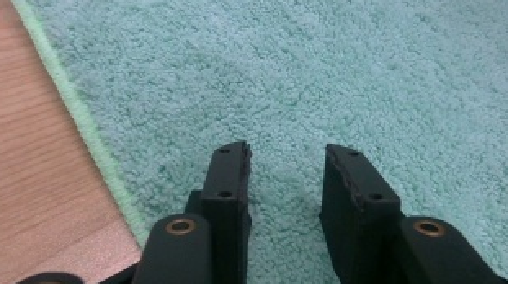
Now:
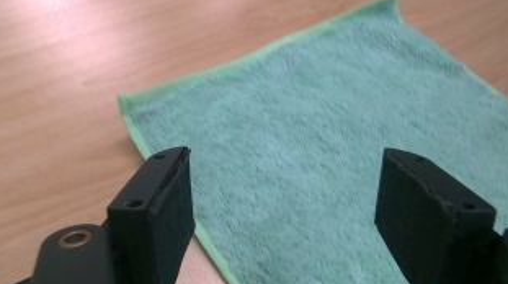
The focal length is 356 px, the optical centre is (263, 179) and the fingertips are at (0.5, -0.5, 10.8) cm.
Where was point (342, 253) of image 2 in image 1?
[292, 168]
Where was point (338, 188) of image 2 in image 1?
[303, 82]
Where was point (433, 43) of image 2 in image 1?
out of view
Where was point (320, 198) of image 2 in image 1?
[274, 91]
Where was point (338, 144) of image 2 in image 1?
[312, 27]
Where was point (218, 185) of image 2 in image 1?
[125, 59]
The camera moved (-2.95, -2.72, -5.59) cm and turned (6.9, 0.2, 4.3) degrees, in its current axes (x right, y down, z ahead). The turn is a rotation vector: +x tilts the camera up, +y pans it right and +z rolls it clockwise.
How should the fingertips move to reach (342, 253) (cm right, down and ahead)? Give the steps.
In image 1: (292, 168)
Lens distortion: small
With the camera's turn undone = (292, 168) rotated by (-6.9, -0.2, -4.3) degrees = (292, 209)
Parallax in x = 292 - 342 = -50 px
Pixels from centre = 292 - 263 = 29 px
Depth = (focal length * move right - pixels from centre * move ahead) / parallax = (356 * (-2.95) - 29 * (-5.59)) / (-50) = (-1050.2 - (-162.11)) / (-50) = -888.09 / (-50) = 17.8 cm
Right of the camera = (x - centre x) * depth / focal length = (342 - 263) * 17.8 / 356 = 4.0 cm
Down from the camera = (y - centre y) * depth / focal length = (253 - 179) * 17.8 / 356 = 3.7 cm
From the fingertips = (right, down, depth) - fingertips = (4.0, 3.7, 17.8) - (0.5, -0.5, 10.8) = (3.5, 4.2, 7.0) cm
If I closed now, would that point be between the fingertips? no
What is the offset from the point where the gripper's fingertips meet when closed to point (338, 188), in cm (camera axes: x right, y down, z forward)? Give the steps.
In image 1: (303, 82)
Lens distortion: small
With the camera's turn undone = (303, 82) rotated by (-6.9, -0.2, -4.3) degrees = (295, 124)
Parallax in y = 124 - 188 = -64 px
Pixels from centre = 124 - 179 = -55 px
Depth = (focal length * move down - pixels from centre * move ahead) / parallax = (356 * (-2.72) - (-55) * (-5.59)) / (-64) = (-968.32 - 307.45) / (-64) = -1275.77 / (-64) = 19.9 cm
Right of the camera = (x - centre x) * depth / focal length = (338 - 263) * 19.9 / 356 = 4.2 cm
Down from the camera = (y - centre y) * depth / focal length = (188 - 179) * 19.9 / 356 = 0.5 cm
From the fingertips = (right, down, depth) - fingertips = (4.2, 0.5, 19.9) - (0.5, -0.5, 10.8) = (3.7, 1.0, 9.1) cm
If I closed now, would that point be between the fingertips? no
